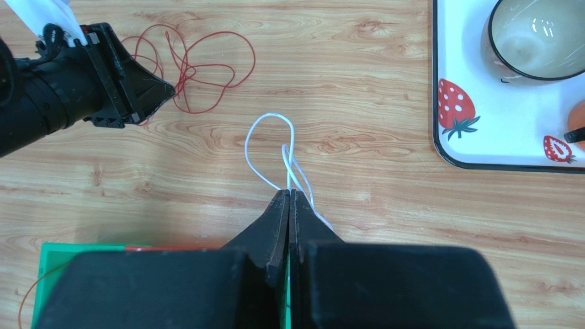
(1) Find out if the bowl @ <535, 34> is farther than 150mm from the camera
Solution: yes
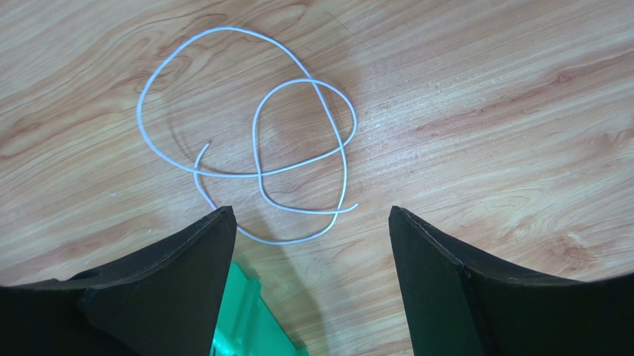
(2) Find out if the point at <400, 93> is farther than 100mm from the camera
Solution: yes
